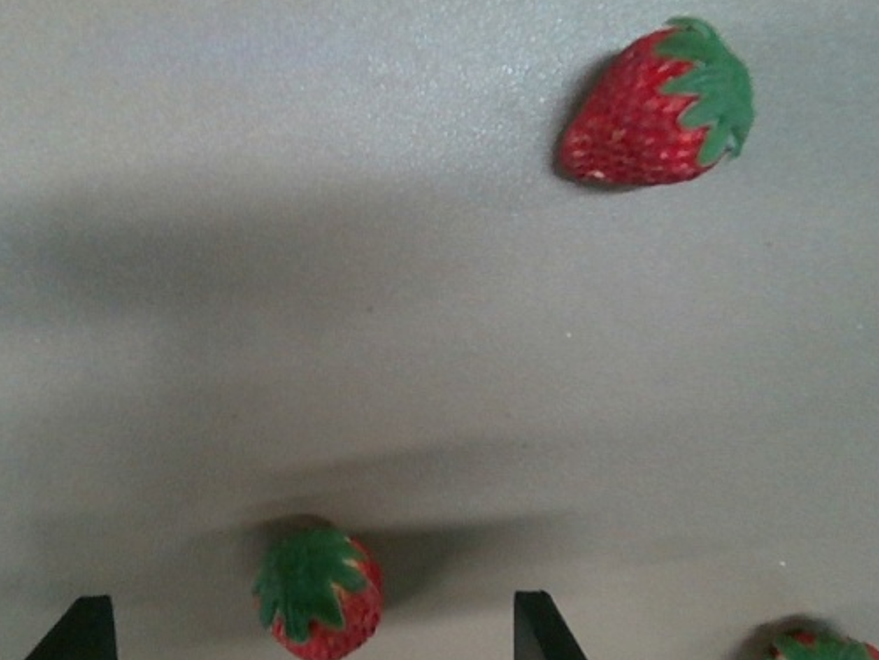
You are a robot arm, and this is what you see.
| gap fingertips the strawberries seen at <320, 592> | 0.3 inches |
